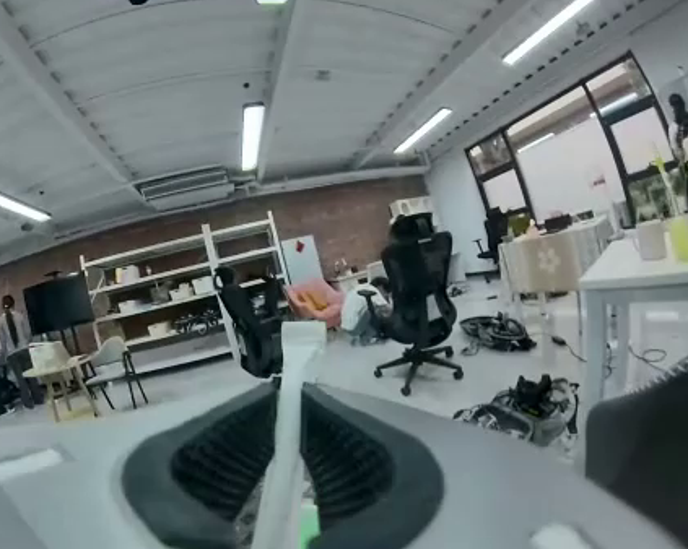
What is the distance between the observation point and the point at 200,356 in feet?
10.448

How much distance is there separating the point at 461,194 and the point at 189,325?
572.8cm

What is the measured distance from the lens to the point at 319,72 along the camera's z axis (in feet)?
7.059

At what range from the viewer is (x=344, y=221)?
484.4cm

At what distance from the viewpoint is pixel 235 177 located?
11.850 ft

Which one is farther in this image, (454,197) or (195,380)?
(454,197)

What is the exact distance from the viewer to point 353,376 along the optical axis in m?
2.124

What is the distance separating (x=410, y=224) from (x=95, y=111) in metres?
2.952

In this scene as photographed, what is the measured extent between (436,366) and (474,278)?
386.5 cm

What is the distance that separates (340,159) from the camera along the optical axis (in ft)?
15.273

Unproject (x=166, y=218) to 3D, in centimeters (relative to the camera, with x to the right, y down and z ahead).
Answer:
(-307.6, -99.4, 351.6)

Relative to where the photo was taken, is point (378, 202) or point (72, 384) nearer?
point (72, 384)

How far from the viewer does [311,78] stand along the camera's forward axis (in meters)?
2.210

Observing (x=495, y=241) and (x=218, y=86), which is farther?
(x=495, y=241)

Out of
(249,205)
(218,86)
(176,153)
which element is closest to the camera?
(218,86)

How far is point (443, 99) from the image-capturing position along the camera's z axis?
3.333 m

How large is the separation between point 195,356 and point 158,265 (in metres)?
1.661

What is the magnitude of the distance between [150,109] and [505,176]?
566.9 cm

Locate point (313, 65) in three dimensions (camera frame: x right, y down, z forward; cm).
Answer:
(-21.4, -212.9, 202.5)

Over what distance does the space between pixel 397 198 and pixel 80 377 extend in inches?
233.29

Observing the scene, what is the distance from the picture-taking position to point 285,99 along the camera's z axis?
2413mm

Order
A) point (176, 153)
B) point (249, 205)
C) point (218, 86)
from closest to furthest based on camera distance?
1. point (218, 86)
2. point (176, 153)
3. point (249, 205)

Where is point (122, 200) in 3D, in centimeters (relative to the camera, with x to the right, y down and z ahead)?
(-359.8, -123.8, 291.4)
